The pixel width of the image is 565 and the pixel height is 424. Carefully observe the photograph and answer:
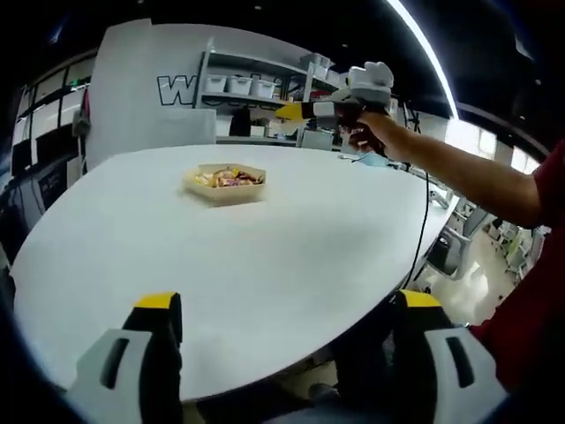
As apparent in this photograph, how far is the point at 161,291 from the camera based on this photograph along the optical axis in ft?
0.48

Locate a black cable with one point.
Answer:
(425, 221)

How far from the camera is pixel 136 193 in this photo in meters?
0.33

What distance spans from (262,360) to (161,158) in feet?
2.71

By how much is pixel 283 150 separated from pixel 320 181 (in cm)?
62.5

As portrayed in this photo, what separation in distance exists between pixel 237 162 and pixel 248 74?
2455mm

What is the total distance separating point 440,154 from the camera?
189 mm

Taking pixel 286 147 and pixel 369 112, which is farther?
pixel 286 147

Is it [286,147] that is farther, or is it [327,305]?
[286,147]

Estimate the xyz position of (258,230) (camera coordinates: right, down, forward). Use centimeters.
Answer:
(-4.3, 2.7, 28.4)

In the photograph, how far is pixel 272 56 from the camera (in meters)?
2.21

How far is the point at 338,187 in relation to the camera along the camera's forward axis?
22.26 inches

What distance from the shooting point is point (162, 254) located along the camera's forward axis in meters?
0.19

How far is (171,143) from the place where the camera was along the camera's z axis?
37.53 inches

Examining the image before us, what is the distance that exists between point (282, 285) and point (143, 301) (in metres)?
0.14

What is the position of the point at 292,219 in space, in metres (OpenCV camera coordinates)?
(0.012, 0.012, 0.333)

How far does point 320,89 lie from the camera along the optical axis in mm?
2871

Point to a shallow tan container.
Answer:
(225,185)

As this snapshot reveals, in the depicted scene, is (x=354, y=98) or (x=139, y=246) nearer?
(x=139, y=246)

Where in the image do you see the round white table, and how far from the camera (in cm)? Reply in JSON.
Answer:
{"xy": [265, 265], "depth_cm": 21.7}
